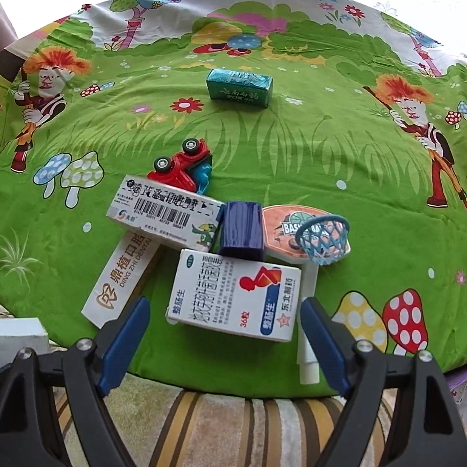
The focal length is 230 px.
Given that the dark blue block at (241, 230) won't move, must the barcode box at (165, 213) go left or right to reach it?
right

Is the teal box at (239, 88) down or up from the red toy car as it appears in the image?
up

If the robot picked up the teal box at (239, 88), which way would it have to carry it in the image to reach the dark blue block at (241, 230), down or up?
down

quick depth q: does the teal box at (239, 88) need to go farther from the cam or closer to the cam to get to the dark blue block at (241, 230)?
closer

